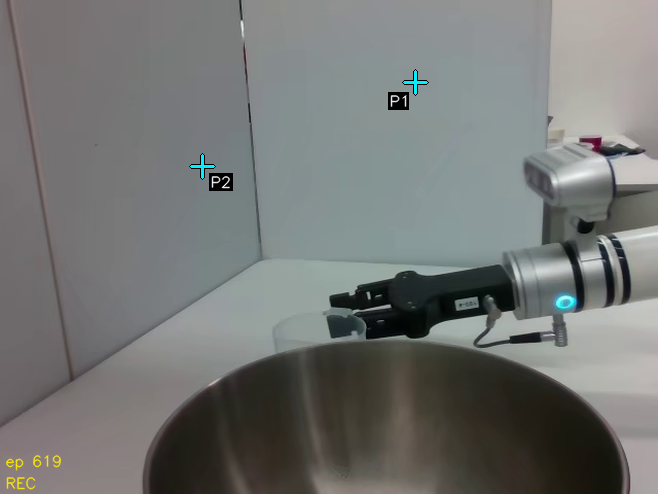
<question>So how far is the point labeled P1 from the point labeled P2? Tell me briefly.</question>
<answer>About 29.1 cm apart.</answer>
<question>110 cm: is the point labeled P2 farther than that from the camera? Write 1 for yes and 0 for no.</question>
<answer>0</answer>
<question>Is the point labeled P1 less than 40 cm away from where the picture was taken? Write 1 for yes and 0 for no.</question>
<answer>0</answer>
